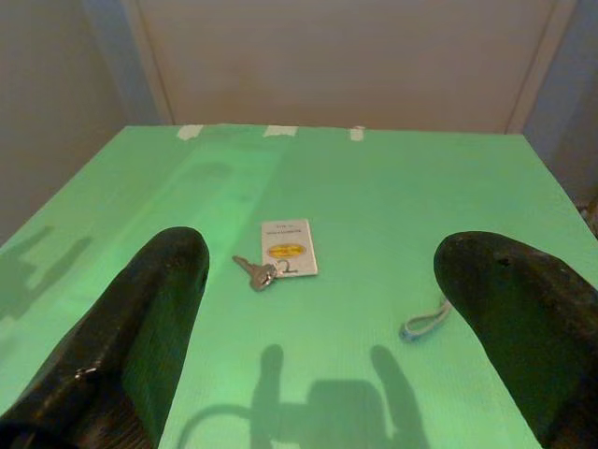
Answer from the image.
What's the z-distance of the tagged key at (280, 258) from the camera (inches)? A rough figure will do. 14
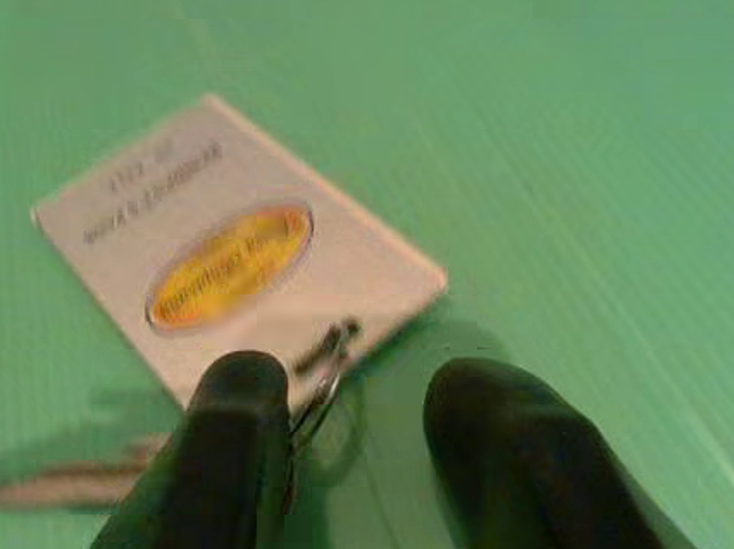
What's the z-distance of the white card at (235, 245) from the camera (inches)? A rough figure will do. 6
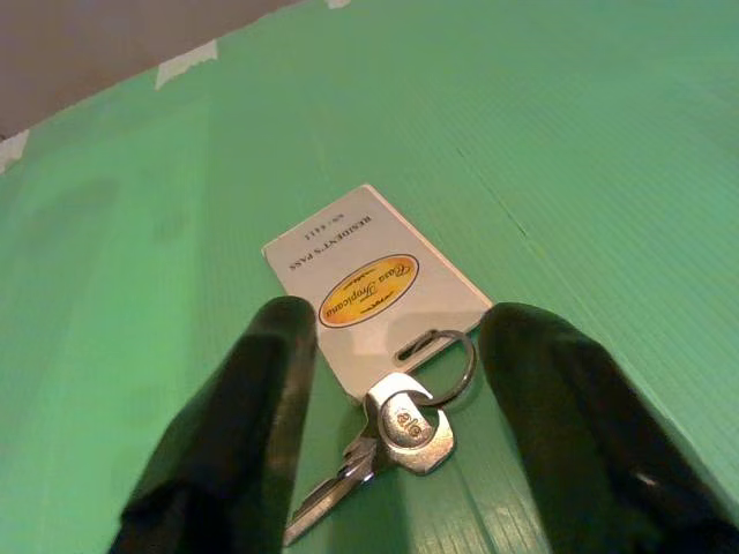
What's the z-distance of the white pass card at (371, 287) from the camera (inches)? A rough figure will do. 7
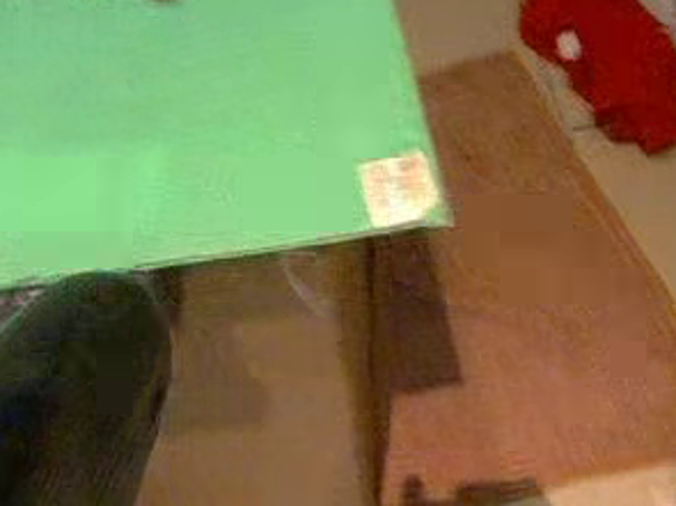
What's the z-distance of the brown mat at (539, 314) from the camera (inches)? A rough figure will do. 34
